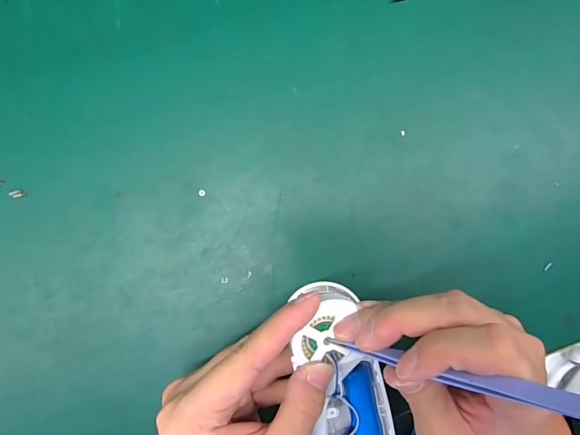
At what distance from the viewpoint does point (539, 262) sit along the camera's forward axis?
25.5 cm

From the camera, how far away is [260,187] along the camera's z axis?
257 mm

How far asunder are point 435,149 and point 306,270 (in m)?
0.119

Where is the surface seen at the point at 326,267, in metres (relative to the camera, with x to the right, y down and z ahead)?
(0.025, 0.034, 0.255)

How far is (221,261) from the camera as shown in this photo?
0.255 metres

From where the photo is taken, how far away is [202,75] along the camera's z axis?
0.859 ft

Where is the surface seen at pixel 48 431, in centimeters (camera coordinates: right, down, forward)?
(-14.7, 13.3, 24.8)

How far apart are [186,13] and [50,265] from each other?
17.5 cm

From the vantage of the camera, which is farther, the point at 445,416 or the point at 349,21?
the point at 349,21

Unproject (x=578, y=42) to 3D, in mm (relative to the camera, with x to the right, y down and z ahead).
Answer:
(200, -120, 260)

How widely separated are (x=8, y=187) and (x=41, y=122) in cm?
4.3

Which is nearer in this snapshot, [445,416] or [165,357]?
[445,416]

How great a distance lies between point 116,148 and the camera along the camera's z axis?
260mm

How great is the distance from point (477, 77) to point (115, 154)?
9.46 inches

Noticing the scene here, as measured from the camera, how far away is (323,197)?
258mm

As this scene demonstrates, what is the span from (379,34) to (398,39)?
0.043 ft

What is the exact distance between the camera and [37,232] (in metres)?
0.258

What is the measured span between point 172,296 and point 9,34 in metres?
0.181

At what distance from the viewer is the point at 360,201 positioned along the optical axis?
10.11 inches

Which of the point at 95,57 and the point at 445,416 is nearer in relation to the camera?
the point at 445,416

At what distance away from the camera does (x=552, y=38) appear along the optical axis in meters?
0.262
